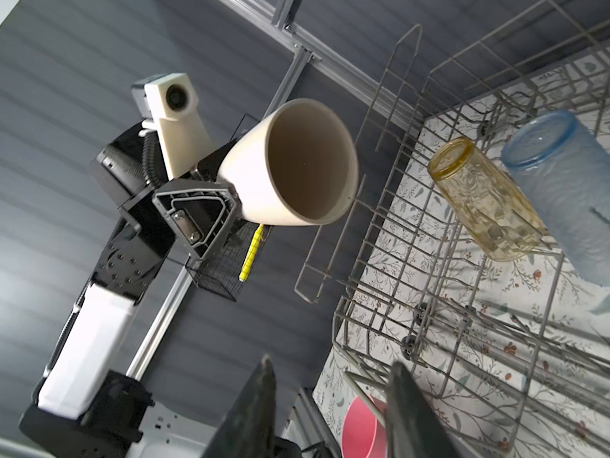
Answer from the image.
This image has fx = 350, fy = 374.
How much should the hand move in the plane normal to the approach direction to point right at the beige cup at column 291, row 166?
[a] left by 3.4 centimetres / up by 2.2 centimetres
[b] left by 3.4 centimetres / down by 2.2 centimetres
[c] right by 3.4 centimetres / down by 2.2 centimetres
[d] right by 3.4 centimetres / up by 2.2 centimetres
b
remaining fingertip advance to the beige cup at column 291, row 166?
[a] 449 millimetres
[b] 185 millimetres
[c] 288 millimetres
b
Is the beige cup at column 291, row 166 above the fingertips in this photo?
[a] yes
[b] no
a
